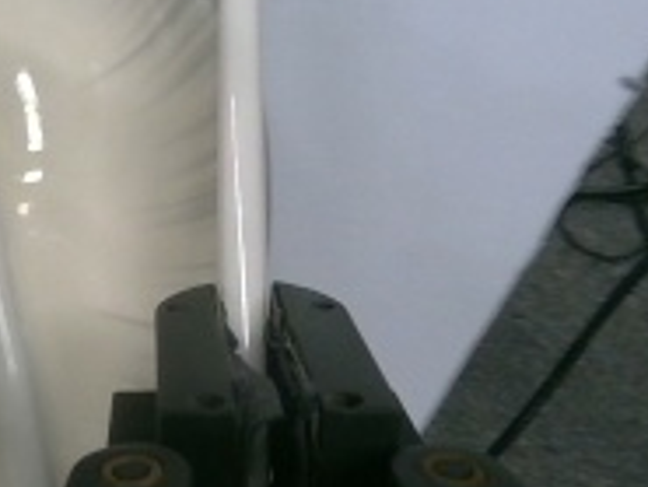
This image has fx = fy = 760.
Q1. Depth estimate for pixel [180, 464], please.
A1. About 2.7 inches.

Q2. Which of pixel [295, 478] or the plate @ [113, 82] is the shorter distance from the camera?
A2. Pixel [295, 478].

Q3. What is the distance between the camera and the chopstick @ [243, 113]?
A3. About 4.3 inches.

